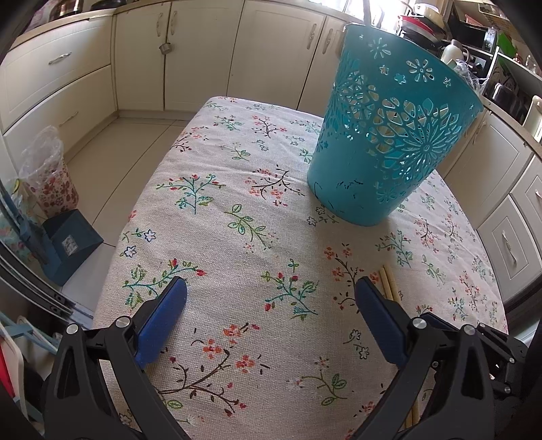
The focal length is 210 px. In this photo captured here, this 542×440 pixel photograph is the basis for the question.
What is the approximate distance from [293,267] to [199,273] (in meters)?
0.065

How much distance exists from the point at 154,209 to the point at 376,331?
166 millimetres

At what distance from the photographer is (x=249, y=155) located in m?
0.215

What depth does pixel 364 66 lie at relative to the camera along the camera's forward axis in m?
0.100

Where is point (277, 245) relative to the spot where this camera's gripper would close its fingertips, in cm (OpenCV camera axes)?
(0.6, -1.6, 2.2)

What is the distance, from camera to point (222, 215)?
0.158 m

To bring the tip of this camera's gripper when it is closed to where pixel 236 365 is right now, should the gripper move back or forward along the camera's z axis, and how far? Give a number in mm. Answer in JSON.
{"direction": "back", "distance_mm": 37}

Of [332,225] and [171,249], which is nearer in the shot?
[171,249]

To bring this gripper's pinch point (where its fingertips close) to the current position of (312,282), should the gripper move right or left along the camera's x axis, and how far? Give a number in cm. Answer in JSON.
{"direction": "right", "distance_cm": 3.0}

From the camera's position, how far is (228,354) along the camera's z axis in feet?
0.316

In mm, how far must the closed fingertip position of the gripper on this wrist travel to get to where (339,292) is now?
54

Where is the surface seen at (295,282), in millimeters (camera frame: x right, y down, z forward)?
(18, 42, 136)

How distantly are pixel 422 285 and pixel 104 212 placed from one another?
0.876 meters

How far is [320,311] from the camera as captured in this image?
12.6 cm

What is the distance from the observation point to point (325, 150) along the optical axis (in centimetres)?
16.9

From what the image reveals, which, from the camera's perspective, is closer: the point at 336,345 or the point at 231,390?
the point at 231,390

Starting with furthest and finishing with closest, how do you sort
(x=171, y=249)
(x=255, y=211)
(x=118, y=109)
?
(x=118, y=109) → (x=255, y=211) → (x=171, y=249)

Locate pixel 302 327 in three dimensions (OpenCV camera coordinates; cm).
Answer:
(2.1, 6.7, 11.7)

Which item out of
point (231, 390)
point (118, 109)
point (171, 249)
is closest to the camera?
point (231, 390)

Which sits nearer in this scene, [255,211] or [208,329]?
[208,329]

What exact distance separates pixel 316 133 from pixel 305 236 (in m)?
0.194

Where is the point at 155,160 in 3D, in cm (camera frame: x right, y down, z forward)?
(-50.9, -26.3, 80.7)

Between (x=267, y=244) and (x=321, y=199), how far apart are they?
0.075 meters

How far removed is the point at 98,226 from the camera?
551 millimetres

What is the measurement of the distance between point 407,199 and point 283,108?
246mm

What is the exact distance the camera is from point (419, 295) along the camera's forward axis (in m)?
0.149

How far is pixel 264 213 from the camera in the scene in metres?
0.170
